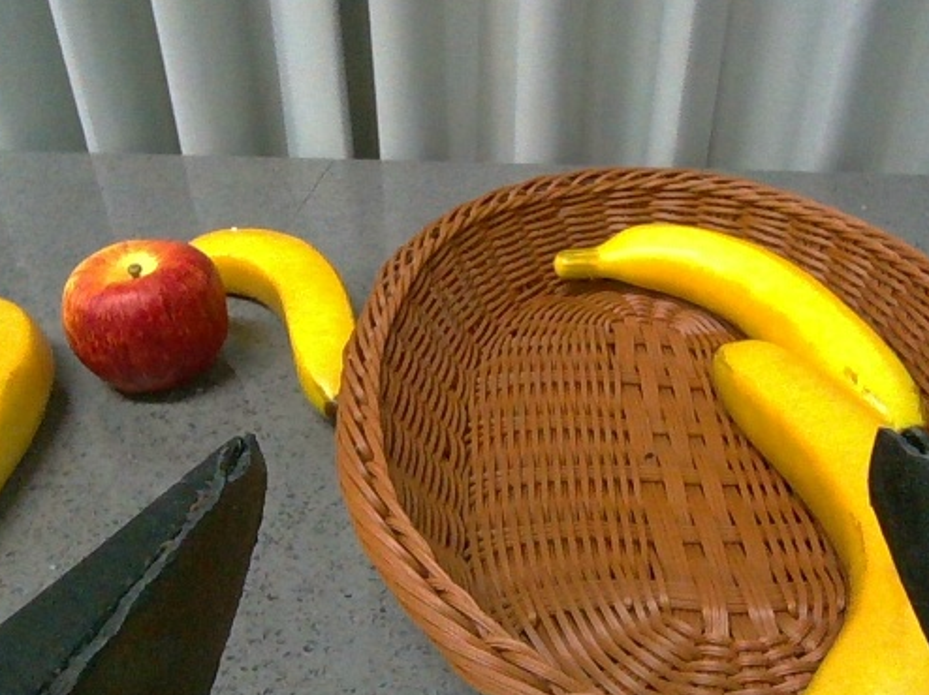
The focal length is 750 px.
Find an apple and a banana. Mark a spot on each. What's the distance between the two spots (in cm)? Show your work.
Apple: pixel (141, 301), depth: about 32.7 cm
Banana: pixel (770, 297), depth: about 34.9 cm
Gap across the image: about 28.4 cm
Depth gap = 34.9 - 32.7 = 2.2 cm
Total distance = sqrt(gap across the image^2 + depth gap^2) = sqrt(28.4^2 + 2.2^2) = 28.5 cm
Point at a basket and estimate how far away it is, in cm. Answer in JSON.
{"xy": [561, 500], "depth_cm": 28.4}
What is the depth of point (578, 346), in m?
0.369
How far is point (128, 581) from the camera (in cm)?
7.2
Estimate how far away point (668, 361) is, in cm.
36.0
